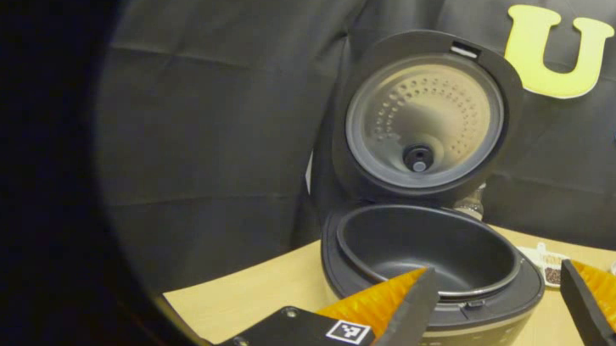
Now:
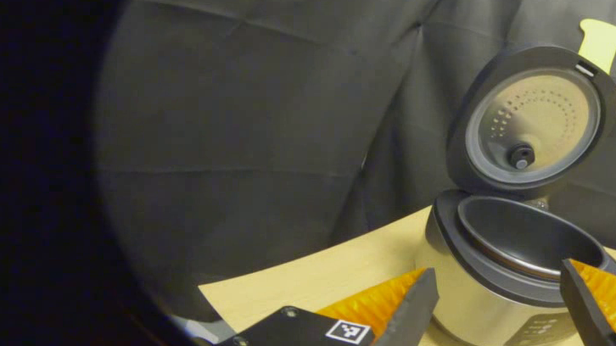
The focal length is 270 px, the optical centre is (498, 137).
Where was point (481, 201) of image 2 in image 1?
[373, 211]
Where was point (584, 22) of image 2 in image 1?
[512, 9]
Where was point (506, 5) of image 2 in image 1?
[430, 2]
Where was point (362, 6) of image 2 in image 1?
[284, 22]
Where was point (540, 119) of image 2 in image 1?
[431, 115]
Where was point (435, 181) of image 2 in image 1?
hidden
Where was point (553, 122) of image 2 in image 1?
[447, 116]
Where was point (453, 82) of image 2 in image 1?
hidden
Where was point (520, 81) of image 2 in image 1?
[394, 75]
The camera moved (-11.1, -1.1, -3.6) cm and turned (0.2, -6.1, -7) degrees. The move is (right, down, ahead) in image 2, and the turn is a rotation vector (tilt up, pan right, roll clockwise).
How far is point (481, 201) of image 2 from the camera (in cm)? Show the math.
Same point in image 1: (373, 211)
Lens distortion: too large to triangulate
Depth ≈ 37.8 cm
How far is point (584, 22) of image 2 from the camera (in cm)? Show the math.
Same point in image 1: (512, 9)
Lens distortion: too large to triangulate
Depth ≈ 82.6 cm
